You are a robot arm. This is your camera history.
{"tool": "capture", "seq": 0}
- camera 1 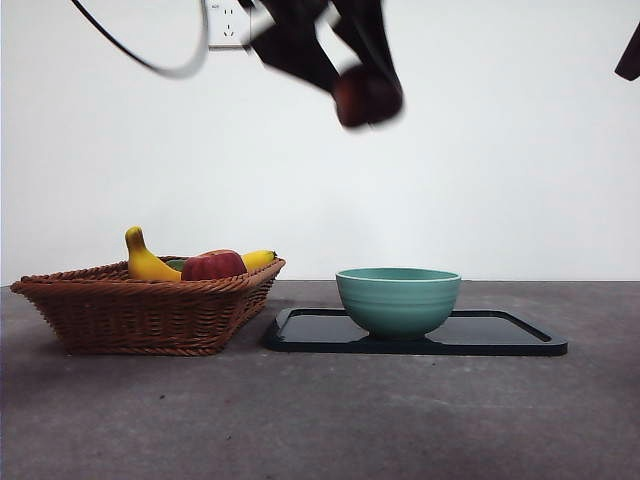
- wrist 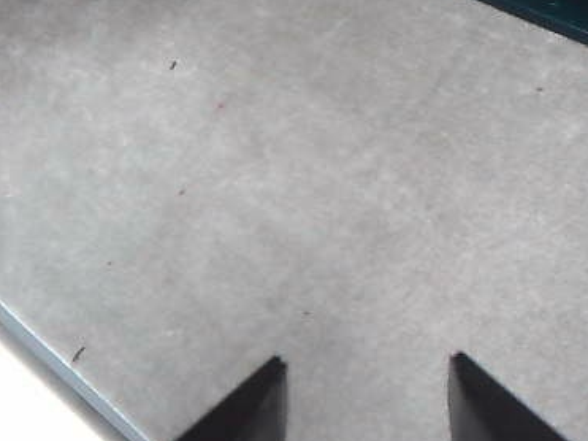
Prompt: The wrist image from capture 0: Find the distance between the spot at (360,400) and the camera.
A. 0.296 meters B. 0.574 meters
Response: A

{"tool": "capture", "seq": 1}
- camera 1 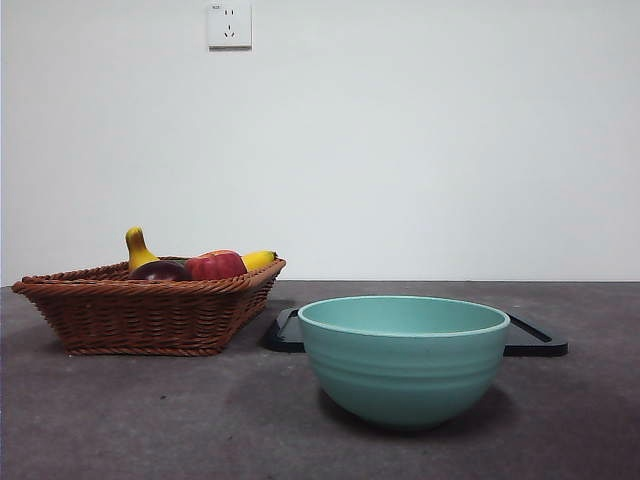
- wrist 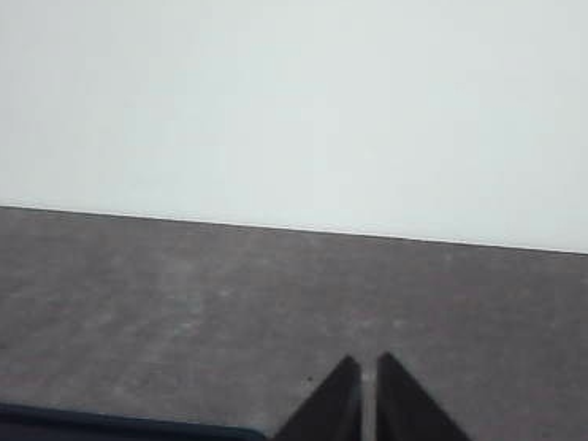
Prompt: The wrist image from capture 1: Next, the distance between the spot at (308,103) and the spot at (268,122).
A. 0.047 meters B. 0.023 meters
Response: A

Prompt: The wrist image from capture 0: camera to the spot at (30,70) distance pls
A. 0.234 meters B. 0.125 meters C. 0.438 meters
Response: C

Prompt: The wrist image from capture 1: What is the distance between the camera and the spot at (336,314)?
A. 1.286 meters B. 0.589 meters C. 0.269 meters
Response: B

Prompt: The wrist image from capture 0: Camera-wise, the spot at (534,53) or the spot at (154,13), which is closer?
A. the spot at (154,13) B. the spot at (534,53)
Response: B

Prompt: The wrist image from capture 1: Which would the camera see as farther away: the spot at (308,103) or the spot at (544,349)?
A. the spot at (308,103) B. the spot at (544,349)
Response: A

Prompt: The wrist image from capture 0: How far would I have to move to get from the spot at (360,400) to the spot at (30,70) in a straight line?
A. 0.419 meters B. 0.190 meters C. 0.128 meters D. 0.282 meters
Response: D

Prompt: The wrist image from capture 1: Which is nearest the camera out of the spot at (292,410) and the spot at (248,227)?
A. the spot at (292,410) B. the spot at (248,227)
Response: A

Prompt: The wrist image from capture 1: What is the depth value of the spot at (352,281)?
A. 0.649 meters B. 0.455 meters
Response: A

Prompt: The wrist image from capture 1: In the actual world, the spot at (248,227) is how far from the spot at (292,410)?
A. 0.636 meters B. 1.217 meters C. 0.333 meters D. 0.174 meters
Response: C

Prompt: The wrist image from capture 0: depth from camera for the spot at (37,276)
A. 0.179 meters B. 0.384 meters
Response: B

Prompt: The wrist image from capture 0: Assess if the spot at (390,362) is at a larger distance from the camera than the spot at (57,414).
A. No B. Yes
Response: A

